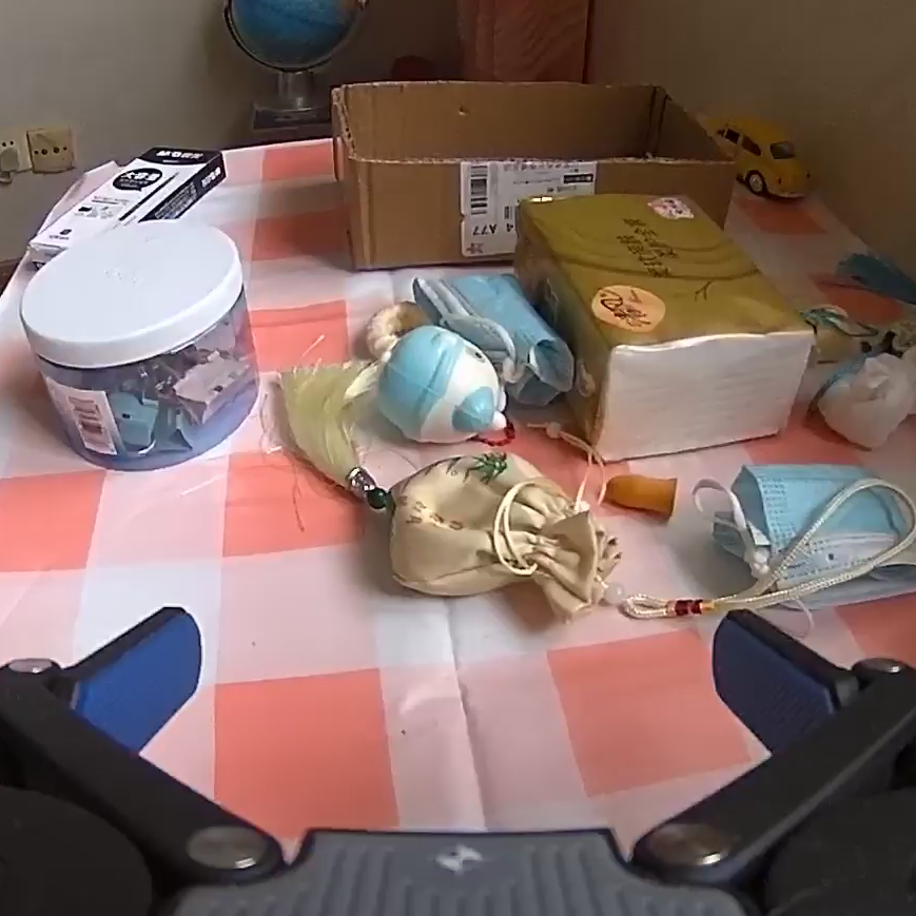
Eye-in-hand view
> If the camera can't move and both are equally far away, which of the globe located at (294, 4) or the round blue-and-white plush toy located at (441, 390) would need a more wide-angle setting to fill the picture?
the globe
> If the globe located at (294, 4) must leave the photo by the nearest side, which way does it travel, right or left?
left
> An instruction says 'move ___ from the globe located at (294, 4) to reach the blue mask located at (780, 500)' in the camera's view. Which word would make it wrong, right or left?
left
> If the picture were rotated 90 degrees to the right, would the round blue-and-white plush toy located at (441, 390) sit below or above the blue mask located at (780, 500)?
above
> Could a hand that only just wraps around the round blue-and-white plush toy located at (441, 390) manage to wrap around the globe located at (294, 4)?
no
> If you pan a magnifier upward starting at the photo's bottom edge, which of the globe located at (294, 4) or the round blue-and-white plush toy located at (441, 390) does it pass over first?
the round blue-and-white plush toy
